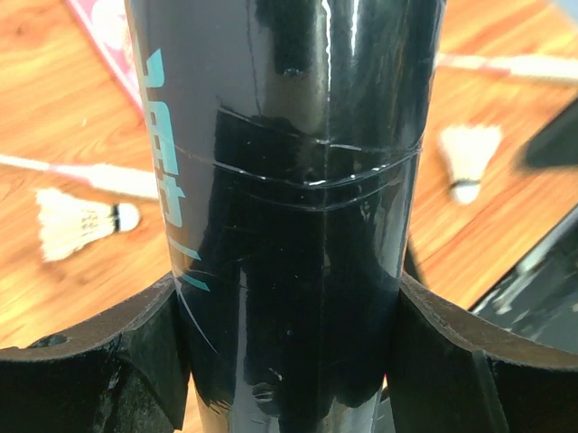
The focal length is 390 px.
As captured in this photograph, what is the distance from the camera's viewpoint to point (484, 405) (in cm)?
6.3

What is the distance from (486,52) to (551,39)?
0.125m

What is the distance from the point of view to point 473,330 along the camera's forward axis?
0.266ft

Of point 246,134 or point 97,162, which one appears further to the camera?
point 97,162

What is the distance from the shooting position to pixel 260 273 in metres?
0.083

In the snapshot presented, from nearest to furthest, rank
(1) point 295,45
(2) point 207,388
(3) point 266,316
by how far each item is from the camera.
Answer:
(1) point 295,45 < (3) point 266,316 < (2) point 207,388

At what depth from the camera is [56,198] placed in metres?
0.342

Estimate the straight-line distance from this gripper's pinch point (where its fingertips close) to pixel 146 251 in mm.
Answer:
279

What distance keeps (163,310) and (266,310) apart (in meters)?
0.027

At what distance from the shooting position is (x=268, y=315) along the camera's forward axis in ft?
0.287

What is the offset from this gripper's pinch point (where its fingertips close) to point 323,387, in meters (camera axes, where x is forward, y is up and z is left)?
(-0.051, -0.024, -0.008)

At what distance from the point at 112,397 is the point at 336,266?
49 mm

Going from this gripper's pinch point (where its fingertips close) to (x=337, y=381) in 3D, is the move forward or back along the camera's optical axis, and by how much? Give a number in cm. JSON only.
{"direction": "back", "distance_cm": 5.1}

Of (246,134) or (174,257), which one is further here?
(174,257)

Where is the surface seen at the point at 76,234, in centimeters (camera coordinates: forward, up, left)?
(34.9, -1.6, 18.9)

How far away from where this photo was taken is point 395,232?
90 mm

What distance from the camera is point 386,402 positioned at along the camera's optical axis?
14.90 inches

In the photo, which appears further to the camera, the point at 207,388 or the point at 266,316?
the point at 207,388

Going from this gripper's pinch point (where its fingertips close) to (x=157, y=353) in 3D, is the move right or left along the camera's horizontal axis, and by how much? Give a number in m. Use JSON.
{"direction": "left", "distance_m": 0.031}

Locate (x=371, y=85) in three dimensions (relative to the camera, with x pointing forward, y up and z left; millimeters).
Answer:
(69, 23, -15)

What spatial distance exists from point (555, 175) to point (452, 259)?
0.199m

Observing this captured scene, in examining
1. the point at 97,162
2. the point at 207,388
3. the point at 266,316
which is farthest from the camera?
the point at 97,162

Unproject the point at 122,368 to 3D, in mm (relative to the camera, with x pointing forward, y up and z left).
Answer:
(72, -28, 31)

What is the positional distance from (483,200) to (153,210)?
0.379m

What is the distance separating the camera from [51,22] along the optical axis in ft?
1.497

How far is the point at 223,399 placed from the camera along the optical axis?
105 millimetres

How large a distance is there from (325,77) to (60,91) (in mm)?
460
